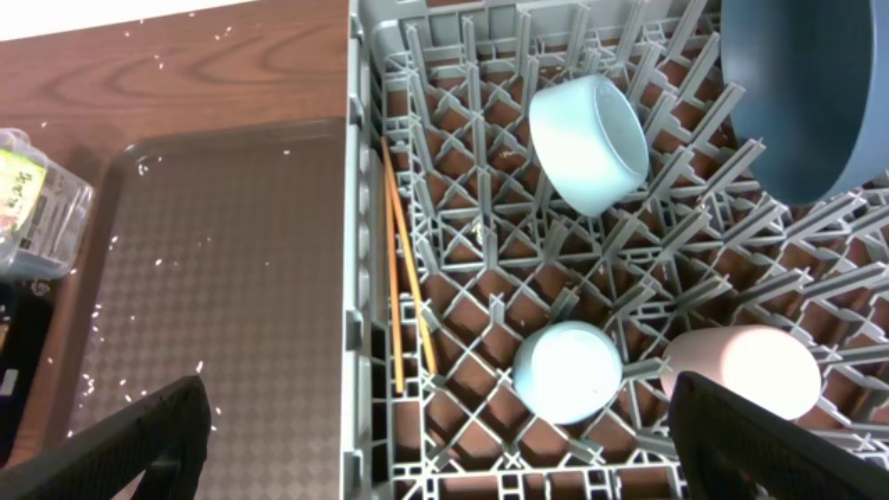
[request] Give me the in-plane correction for aiming the gripper at the light-blue cup at (588, 136). Answer in a sentence.
[reply] Pointing the fingers straight at the light-blue cup at (588, 136) calls for a shift of 10.8 cm to the right and 0.8 cm up.
[request] For this image, determine the depth of the light-blue cup at (588, 136). Answer in a sentence.
[reply] The light-blue cup at (588, 136) is at a depth of 33.2 cm.
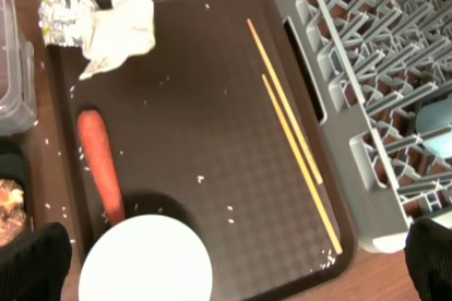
[request] Give me the in-plane correction for aiming the gripper at the white bowl at (146, 266). Answer in a sentence.
[reply] Pointing the fingers straight at the white bowl at (146, 266) calls for a shift of 9.3 cm to the left and 22.7 cm down.
[request] For this image, determine the depth of the carrot at (94, 136). Tell me briefly.
[reply] The carrot at (94, 136) is at a depth of 37.7 cm.
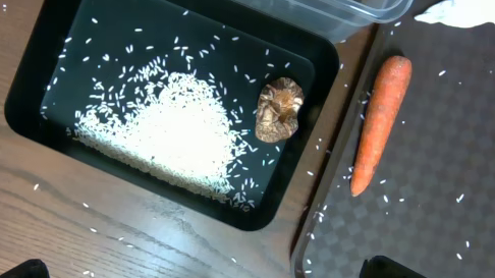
[request] Give me the in-plane correction for aiming the gripper at the orange carrot at (394, 74). Answer in a sentence.
[reply] Pointing the fingers straight at the orange carrot at (394, 74) calls for a shift of 17.2 cm to the right and 0.9 cm up.
[request] For this image, determine the depth of the orange carrot at (394, 74). Answer in a sentence.
[reply] The orange carrot at (394, 74) is at a depth of 30.0 cm.
